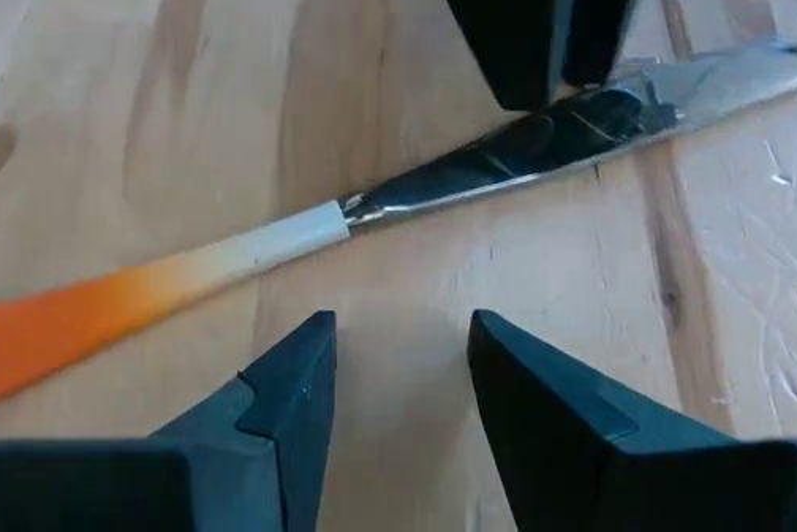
From which side should air be blown at the blade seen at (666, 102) to move it toward the photo's middle, right or left?
Answer: Right
Compared with the spot now at the image centre, does the blade slip out of the picture earlier or later when the camera turns right?
Answer: Later
